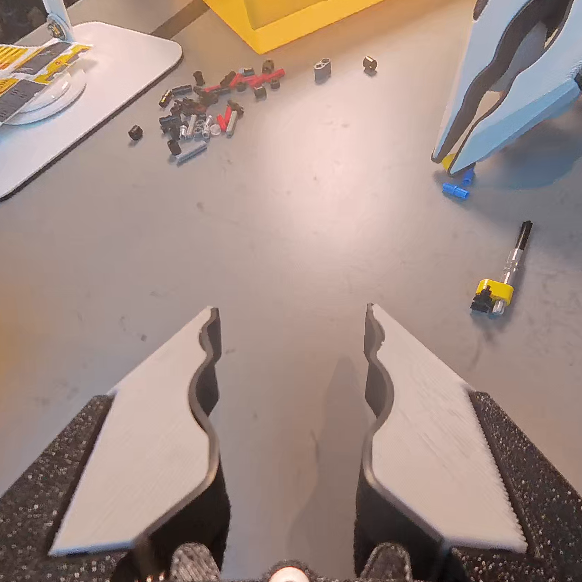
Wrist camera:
distance from camera to the spot at pixel 356,359?
A. 591 millimeters B. 1075 millimeters C. 179 millimeters D. 325 millimeters
C.
how far is the spot at pixel 356,359 from the spot at pixel 199,302 in real life
A. 173 millimeters B. 93 millimeters C. 50 millimeters D. 27 millimeters
B.
Let me know the depth of the spot at pixel 199,302.
A. 45 millimeters B. 215 millimeters C. 99 millimeters
B.
Which is the closer of the two, the spot at pixel 277,235 or the spot at pixel 397,361?
A. the spot at pixel 277,235 B. the spot at pixel 397,361
B.
Depth comparison between the spot at pixel 501,9 and the spot at pixel 409,454: which is farther?
A. the spot at pixel 409,454 B. the spot at pixel 501,9
B.
the depth at the spot at pixel 231,100?
A. 1351 millimeters B. 666 millimeters C. 328 millimeters
C.
